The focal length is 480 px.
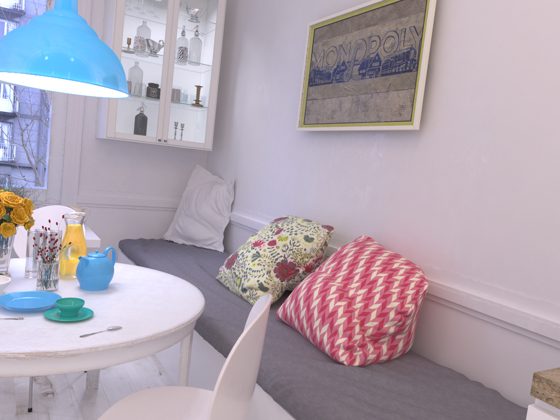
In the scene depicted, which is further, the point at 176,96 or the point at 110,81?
the point at 176,96

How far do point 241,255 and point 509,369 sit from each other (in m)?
1.36

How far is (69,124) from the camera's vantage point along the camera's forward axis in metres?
3.69

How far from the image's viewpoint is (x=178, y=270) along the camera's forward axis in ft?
9.57

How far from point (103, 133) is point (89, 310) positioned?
219cm

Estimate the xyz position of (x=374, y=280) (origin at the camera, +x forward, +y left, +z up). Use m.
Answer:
(1.90, -0.37, -0.28)

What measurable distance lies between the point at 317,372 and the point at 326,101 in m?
1.51

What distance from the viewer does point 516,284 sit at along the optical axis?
67.4 inches

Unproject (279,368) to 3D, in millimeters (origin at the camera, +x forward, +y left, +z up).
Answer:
(1692, 1, -552)

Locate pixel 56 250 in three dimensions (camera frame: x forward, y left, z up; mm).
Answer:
(1836, 846, -152)

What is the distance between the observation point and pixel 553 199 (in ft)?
5.30

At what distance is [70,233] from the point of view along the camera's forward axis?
196 cm

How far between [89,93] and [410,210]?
1605 mm

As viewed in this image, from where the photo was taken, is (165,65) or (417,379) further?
(165,65)

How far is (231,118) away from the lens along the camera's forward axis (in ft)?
12.7

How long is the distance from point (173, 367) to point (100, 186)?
1.86 meters

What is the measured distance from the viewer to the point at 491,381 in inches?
69.9

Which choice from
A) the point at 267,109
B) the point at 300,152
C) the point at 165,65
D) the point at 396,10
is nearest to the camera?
the point at 396,10

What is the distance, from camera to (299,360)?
5.79 feet

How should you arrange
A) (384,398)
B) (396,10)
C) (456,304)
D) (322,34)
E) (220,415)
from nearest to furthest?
(220,415) → (384,398) → (456,304) → (396,10) → (322,34)

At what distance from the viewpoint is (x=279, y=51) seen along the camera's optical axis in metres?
3.26

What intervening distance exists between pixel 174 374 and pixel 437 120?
1.80 metres

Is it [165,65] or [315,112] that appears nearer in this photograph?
[315,112]
